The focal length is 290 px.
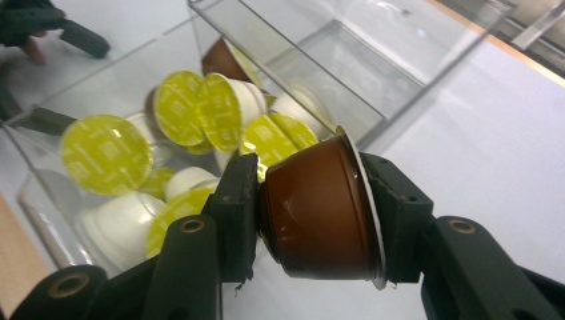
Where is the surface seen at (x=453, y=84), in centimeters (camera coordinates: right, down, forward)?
(19.4, -8.6, 32.3)

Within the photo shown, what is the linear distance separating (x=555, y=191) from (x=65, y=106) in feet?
1.56

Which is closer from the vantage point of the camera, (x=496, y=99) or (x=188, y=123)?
(x=188, y=123)

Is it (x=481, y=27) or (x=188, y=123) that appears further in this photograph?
(x=481, y=27)

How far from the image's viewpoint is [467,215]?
25.8 centimetres

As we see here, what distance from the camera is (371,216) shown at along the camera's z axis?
7.7cm

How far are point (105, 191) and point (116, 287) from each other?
0.13 meters

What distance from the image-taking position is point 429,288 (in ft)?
0.23

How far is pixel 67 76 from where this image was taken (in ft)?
0.96

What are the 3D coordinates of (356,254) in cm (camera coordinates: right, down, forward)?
(2.0, 2.5, 7.7)

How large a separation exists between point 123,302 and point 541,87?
443 millimetres

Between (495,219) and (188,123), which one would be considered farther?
(495,219)

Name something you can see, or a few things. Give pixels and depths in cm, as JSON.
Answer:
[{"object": "open box", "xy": [293, 60], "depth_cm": 31.9}, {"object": "brown capsule", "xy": [320, 215], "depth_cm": 7.8}]

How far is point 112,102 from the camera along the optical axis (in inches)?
11.15

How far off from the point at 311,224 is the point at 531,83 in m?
0.39

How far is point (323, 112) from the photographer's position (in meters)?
0.20

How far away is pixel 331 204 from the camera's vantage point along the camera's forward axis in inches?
3.07

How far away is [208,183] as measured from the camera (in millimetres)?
176
